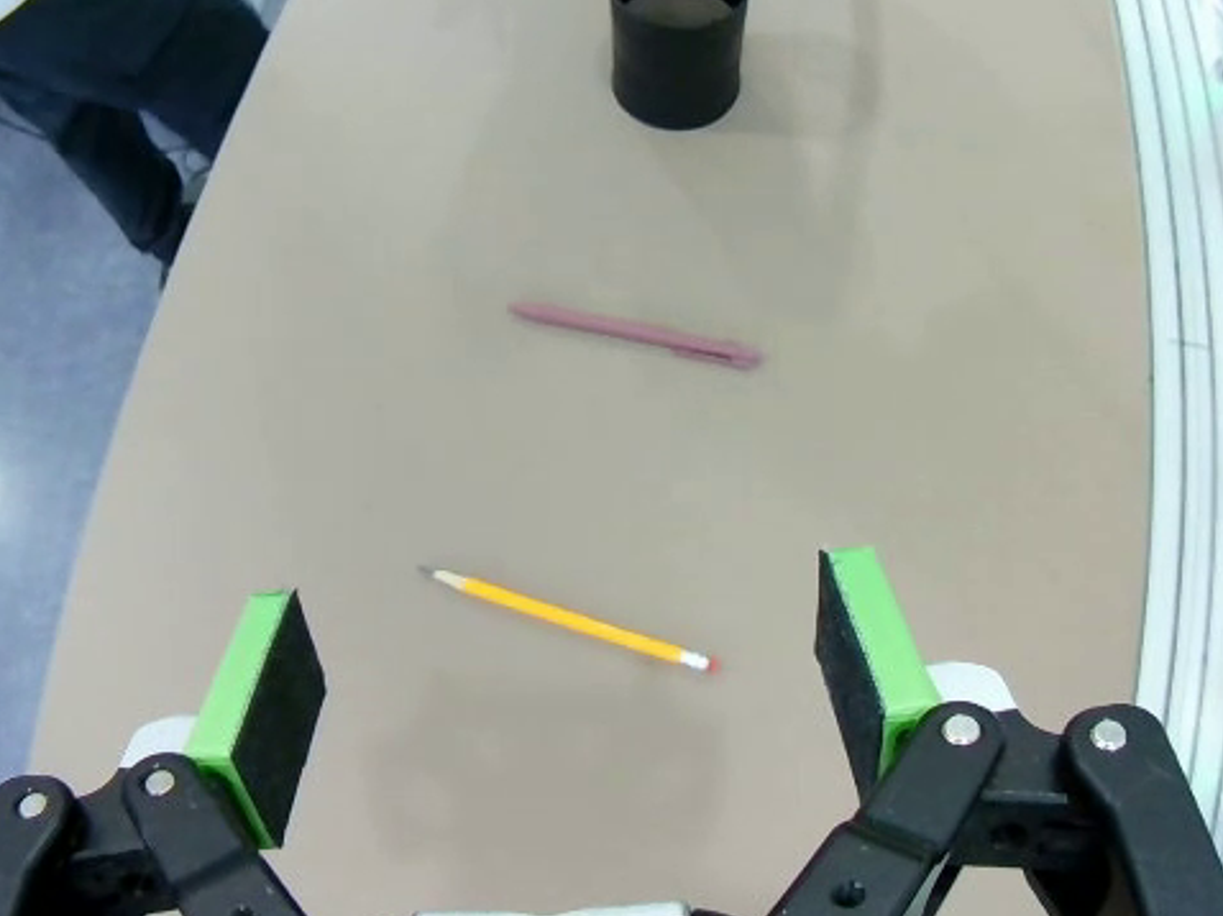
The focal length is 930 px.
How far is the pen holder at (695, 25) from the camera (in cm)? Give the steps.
Actual size: about 7.1 cm
Edges: (615, 25), (743, 25)
Apparent size = 743 - 615 = 128 px
Distance = focal length * actual size / apparent size = 930 * 7.1 / 128 = 51.6 cm
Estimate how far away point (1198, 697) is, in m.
0.516
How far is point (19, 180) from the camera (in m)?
1.793
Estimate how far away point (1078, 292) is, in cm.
49.8
